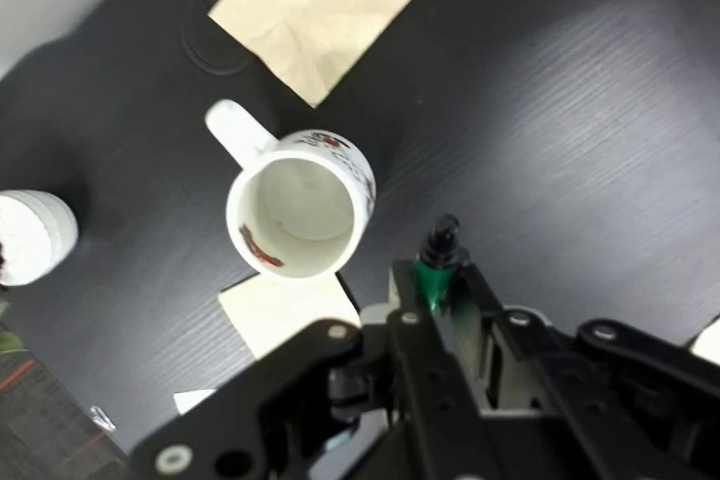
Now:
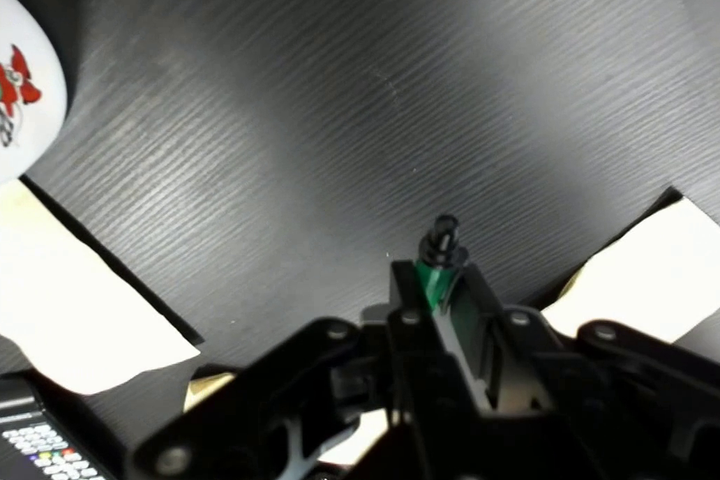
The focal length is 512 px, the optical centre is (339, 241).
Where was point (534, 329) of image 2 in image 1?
on the gripper
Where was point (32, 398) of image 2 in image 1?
hidden
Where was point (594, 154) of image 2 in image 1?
[692, 251]
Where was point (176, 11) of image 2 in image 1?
[440, 161]
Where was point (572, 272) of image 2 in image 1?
[690, 341]
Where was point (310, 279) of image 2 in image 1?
hidden
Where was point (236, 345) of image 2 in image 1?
hidden
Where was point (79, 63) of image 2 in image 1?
[379, 187]
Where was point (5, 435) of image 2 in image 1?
hidden
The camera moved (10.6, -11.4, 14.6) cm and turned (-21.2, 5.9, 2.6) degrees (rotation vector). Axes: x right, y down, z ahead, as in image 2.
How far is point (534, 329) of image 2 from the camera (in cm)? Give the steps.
In image 1: it moves with the camera, so can't triangulate
Depth ≈ 12.3 cm
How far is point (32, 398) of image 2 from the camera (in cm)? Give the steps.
In image 1: hidden, so can't triangulate
Depth ≈ 36.8 cm
